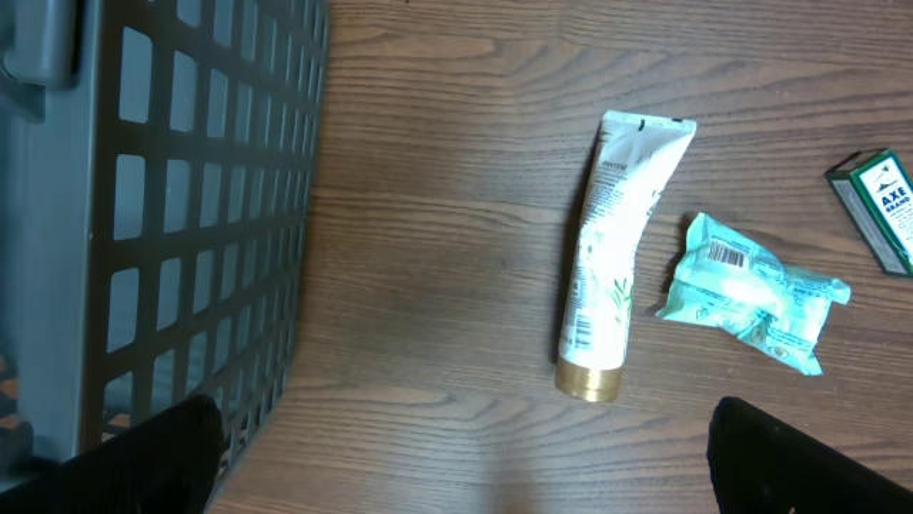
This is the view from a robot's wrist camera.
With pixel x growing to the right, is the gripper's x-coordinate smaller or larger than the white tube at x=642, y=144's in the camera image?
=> smaller
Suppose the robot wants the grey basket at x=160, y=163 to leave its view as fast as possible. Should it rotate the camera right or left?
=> right
